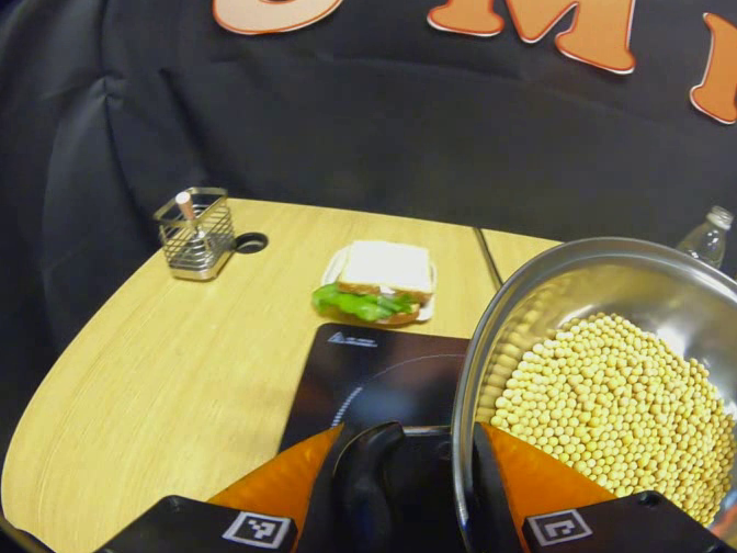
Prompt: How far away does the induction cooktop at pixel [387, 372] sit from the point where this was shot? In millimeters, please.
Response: approximately 281 mm

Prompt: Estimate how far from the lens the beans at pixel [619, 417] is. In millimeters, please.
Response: approximately 162 mm

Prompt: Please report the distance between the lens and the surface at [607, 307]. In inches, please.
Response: approximately 8 in

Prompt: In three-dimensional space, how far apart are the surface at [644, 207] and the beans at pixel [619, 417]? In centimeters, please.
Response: approximately 61 cm

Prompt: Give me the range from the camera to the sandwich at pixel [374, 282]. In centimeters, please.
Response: approximately 39 cm

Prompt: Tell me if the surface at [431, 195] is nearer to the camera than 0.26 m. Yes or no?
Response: no

